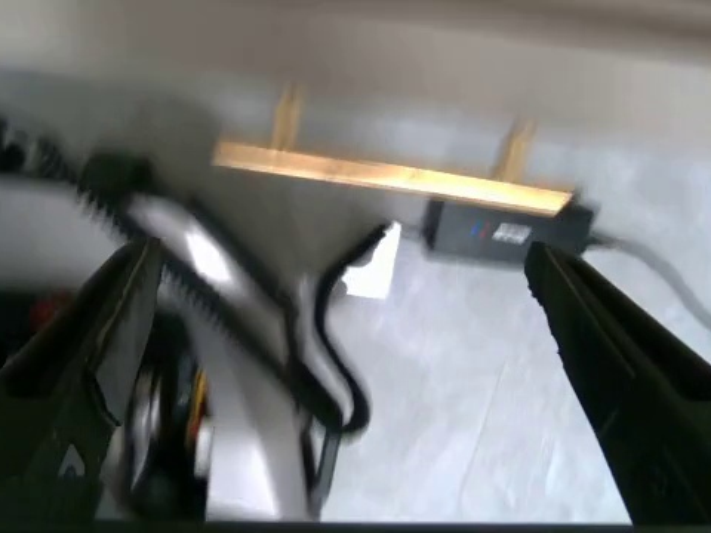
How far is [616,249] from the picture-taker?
2.342ft

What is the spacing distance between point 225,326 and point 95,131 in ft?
1.193

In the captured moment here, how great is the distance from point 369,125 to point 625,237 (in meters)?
0.397

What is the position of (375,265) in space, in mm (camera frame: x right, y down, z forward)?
(26, -1, 712)

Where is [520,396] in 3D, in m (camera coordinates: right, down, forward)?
(0.273, 0.218, 0.830)

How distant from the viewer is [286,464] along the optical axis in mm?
552

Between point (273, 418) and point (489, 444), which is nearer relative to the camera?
point (273, 418)

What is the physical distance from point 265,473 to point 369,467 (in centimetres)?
39.5

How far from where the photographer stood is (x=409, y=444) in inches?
34.16

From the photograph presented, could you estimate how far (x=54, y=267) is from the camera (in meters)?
0.417

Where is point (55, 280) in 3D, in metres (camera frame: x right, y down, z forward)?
(-0.281, 0.013, 0.422)

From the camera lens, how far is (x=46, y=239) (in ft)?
1.334

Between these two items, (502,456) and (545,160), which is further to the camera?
(502,456)

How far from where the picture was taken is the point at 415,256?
2.328 feet

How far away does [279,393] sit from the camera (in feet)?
1.700

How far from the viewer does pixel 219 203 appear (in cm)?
66.0

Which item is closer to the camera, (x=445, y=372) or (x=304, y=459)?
(x=304, y=459)

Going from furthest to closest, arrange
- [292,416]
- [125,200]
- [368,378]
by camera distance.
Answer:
1. [368,378]
2. [292,416]
3. [125,200]

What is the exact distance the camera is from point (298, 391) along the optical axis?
1.609ft

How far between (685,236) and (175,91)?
2.397 ft

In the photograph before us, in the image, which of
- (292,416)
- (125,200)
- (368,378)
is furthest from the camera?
(368,378)

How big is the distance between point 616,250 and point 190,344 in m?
0.598

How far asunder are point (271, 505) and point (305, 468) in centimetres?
5.7
